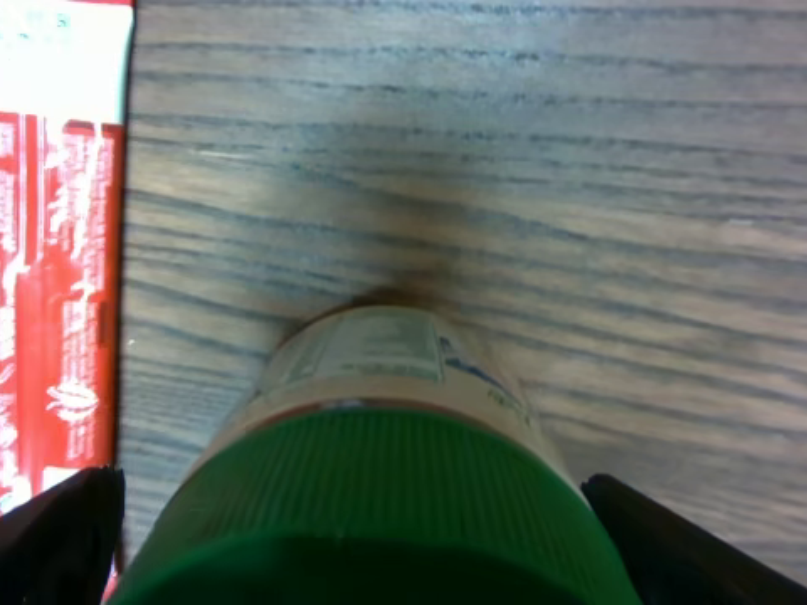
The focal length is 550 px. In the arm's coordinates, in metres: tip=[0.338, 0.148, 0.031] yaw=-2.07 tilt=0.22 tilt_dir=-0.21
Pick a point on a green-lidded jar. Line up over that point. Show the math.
Green-lidded jar: at (377, 489)
Spot straight below the gripper: (358, 406)
Offset right in the image ≈ 0.006 m
Offset up in the image ≈ 0.021 m (measured in the arm's xy plane; from this camera angle, the point appears below the landing spot)
Image right, in the arm's axes = (cos(yaw), sin(yaw)) = (cos(-2.07), sin(-2.07)) = (-0.479, -0.878)
Image up, in the arm's axes = (-sin(yaw), cos(yaw)) = (0.878, -0.479)
Move = offset right · image right + offset up · image up = 0.006 · (-0.479, -0.878) + 0.021 · (0.878, -0.479) = (0.016, -0.015) m
Goal = tip + move = (0.338, 0.148) + (0.016, -0.015) = (0.354, 0.133) m
Length of the move = √(0.016² + (-0.015)²) = 0.022 m
Lined up already (within 0.02 m)? 0.022 ≥ 0.02, so no
